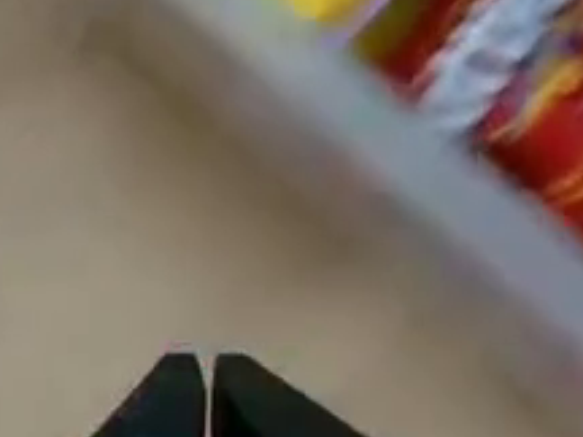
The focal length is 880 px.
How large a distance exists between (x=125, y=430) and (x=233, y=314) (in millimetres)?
109

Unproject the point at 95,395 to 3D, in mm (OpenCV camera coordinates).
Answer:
(-40, 36, 174)

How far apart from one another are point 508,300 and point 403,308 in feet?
0.075

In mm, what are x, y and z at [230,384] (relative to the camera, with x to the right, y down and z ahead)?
(-6, 17, 89)

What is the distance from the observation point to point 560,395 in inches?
7.72

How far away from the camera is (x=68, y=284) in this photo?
0.590 feet

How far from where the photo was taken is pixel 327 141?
8.01 inches

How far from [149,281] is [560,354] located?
3.44 inches

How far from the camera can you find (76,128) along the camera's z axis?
191mm

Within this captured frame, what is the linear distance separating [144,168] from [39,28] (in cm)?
4.3

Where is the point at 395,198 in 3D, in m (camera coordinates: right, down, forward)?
(0.021, -0.004, 0.202)

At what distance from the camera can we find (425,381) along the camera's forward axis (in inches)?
7.49

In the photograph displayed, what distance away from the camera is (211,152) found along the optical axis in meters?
0.197

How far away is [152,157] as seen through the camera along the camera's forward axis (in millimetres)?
193

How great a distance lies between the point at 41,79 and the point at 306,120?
0.061 metres

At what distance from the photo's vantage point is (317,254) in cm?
19.4

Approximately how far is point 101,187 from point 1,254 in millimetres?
26

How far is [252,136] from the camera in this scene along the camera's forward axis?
0.200 m
